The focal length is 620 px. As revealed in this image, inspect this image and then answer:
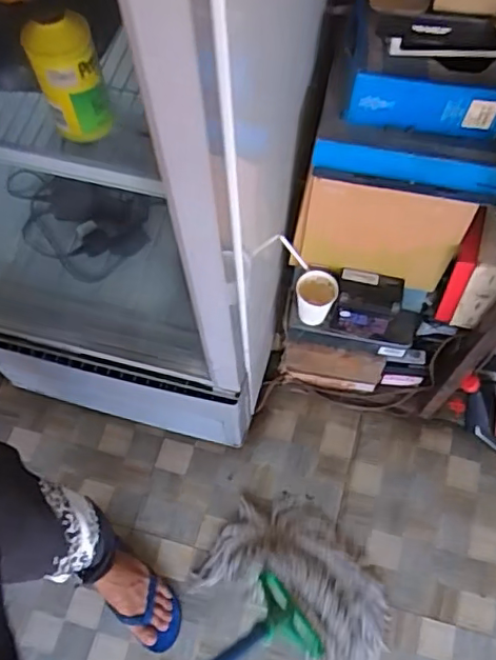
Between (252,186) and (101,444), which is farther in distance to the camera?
(101,444)

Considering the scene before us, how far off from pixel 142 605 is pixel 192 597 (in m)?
0.101

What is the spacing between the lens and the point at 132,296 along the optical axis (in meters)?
1.139

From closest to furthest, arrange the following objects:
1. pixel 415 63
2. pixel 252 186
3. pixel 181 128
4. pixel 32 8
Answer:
pixel 181 128 → pixel 32 8 → pixel 415 63 → pixel 252 186

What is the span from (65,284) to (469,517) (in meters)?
0.901

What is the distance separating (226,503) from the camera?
4.111 feet

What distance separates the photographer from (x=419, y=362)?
1.271 meters

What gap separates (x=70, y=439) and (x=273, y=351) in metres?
0.477

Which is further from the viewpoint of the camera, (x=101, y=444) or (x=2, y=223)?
(x=101, y=444)

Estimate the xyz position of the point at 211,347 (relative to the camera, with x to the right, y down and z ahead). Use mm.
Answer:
(-53, 26, 889)

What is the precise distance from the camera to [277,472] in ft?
4.227

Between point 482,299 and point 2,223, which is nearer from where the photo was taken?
point 482,299

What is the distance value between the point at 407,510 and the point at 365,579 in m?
0.165

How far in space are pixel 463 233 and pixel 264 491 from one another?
64.7 centimetres

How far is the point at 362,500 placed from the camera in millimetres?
1264

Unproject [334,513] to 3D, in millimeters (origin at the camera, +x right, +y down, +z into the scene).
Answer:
(175, 372, 1252)

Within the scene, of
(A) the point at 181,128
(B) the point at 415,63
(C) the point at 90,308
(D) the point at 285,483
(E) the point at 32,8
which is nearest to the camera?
(A) the point at 181,128

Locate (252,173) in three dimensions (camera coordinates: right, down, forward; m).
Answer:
(0.006, -0.232, 0.939)

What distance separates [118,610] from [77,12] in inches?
38.17

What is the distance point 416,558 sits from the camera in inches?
47.47

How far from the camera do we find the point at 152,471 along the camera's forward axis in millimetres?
1294

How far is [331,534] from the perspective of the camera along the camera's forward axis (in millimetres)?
1230

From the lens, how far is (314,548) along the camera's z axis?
121.7cm
